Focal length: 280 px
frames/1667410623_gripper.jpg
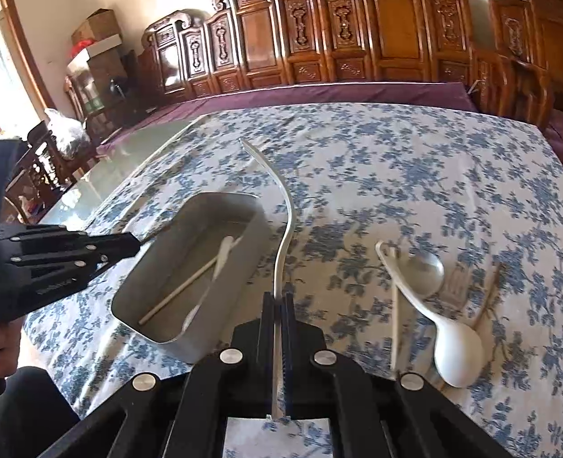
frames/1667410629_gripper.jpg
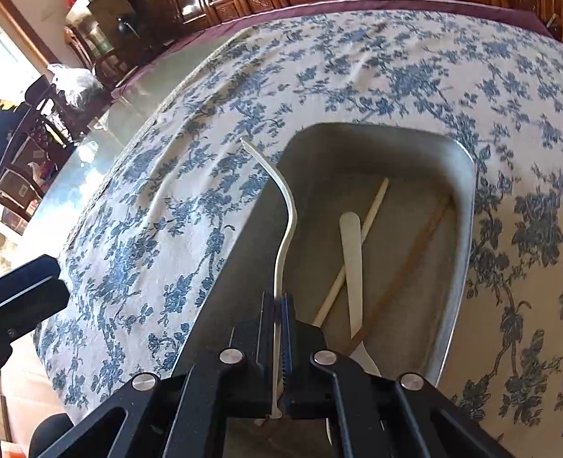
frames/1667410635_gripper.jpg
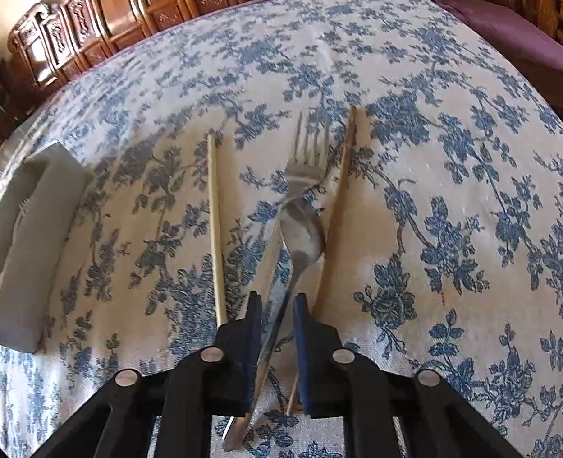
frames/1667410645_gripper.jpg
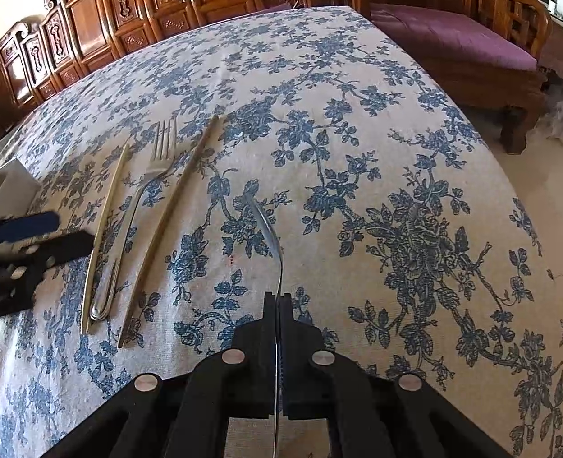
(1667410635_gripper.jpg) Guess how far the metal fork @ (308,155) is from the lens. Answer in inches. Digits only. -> 7.3
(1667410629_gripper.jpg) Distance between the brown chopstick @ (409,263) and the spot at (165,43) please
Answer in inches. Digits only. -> 76.6
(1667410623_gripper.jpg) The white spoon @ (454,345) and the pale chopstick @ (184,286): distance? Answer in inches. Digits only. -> 12.1
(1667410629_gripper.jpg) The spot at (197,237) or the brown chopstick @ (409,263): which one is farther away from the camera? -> spot at (197,237)
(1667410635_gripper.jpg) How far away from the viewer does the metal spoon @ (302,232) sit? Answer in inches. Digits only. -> 5.9
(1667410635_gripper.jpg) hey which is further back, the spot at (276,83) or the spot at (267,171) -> spot at (276,83)
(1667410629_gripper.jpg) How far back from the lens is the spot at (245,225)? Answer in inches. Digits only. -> 6.3
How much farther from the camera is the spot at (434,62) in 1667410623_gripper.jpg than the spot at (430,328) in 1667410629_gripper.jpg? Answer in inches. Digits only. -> 30.5
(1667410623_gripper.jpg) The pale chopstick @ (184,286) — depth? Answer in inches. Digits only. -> 13.1
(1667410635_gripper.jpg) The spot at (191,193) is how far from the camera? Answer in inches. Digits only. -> 7.6
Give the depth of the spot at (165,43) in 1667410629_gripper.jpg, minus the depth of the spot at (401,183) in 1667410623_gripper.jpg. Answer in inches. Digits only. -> 40.3
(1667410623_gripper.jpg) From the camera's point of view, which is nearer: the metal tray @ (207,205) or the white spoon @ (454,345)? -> white spoon
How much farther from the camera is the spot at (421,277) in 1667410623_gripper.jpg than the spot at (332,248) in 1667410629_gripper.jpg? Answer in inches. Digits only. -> 2.9
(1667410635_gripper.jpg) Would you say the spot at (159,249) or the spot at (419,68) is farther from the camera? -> spot at (419,68)
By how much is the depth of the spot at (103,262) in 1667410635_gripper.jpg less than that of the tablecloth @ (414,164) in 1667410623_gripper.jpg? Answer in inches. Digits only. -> 8.9
